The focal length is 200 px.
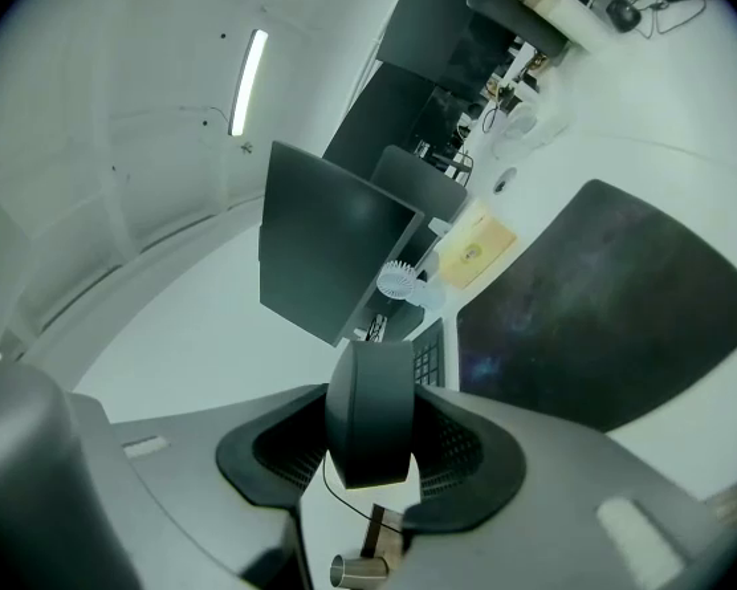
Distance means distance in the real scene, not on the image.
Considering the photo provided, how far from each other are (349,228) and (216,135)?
3074mm

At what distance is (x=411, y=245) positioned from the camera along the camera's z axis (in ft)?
1.86

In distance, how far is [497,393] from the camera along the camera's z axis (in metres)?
0.16

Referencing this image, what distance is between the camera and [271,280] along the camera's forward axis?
1.812 ft

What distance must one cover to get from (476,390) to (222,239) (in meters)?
3.03

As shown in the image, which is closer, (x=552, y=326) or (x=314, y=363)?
(x=552, y=326)

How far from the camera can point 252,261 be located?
2165 mm

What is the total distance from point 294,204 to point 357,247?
0.510ft

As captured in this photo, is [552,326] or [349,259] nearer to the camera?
[552,326]

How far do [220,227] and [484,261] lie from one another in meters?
3.24

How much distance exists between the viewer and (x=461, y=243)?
0.27 metres

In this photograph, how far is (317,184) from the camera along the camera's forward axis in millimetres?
333

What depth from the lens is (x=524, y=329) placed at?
16.7 cm

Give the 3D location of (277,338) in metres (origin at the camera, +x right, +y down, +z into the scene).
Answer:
(-0.818, 0.398, 1.699)

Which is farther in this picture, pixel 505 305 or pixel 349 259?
pixel 349 259

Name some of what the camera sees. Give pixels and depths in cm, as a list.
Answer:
- mouse [370,411]: 7.8 cm

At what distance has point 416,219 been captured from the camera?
12.81 inches

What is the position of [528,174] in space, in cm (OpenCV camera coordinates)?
(26.5, -19.8, 24.6)
